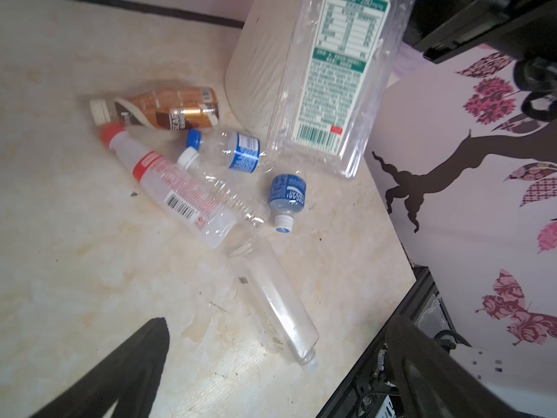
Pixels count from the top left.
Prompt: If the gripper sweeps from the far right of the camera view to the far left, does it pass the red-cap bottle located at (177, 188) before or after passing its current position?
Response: after

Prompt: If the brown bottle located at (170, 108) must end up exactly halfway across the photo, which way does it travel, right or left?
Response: right

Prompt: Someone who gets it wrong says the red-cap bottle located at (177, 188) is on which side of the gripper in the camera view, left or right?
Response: right

